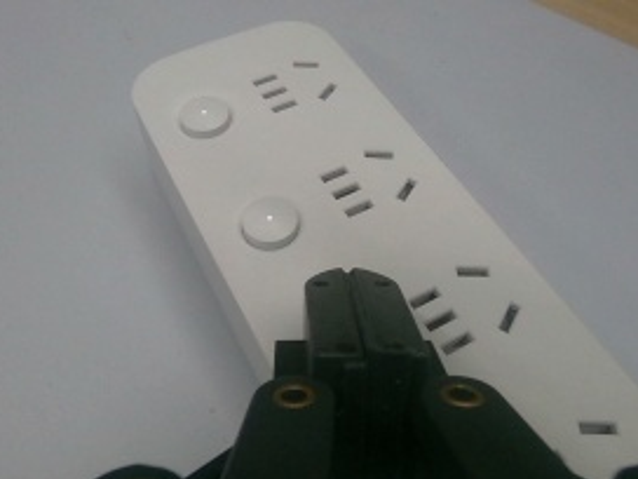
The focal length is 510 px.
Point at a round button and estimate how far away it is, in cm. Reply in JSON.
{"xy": [270, 217], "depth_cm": 12.7}
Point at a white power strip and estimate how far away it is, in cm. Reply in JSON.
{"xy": [308, 184], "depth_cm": 13.4}
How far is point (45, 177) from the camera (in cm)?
17.7
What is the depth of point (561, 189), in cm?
17.4
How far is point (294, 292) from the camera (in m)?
0.12
